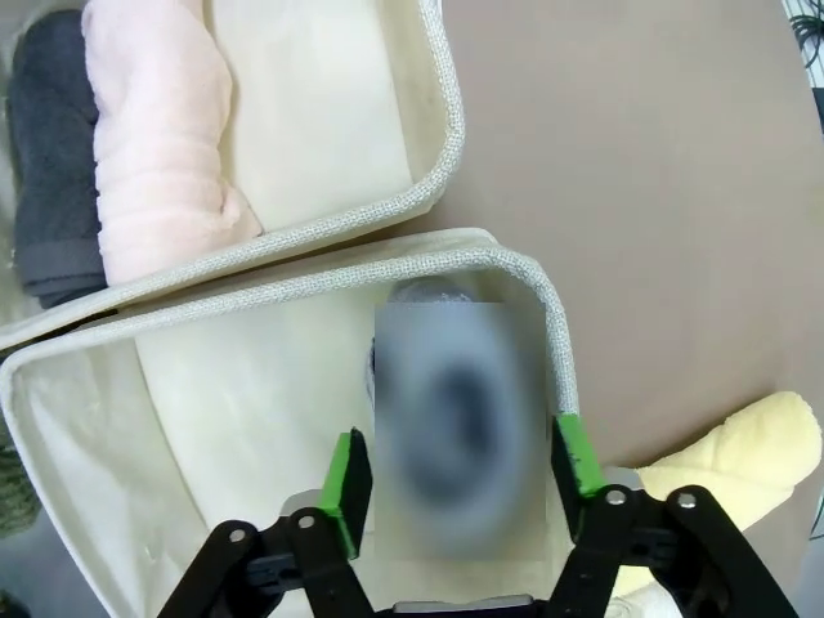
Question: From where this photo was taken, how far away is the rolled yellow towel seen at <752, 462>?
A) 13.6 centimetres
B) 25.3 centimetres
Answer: B

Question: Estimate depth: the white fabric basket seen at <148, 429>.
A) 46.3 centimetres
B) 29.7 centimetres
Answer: B

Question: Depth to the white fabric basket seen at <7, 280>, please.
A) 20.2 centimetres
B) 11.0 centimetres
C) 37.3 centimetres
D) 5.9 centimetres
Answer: A

